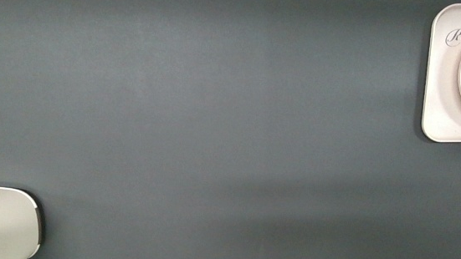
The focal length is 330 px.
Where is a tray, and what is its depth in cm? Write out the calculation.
Pixel: (440, 84)
Edge pixels: (447, 7), (447, 142)
Size in pixels = 142 - 7 = 135 px
True size ≈ 22.2 cm
Distance from the camera = focal length × true size / size in pixels = 330 × 22.2 / 135 = 54.3 cm
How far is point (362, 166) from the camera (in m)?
0.571
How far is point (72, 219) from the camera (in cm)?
59.6
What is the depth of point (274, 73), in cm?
54.8
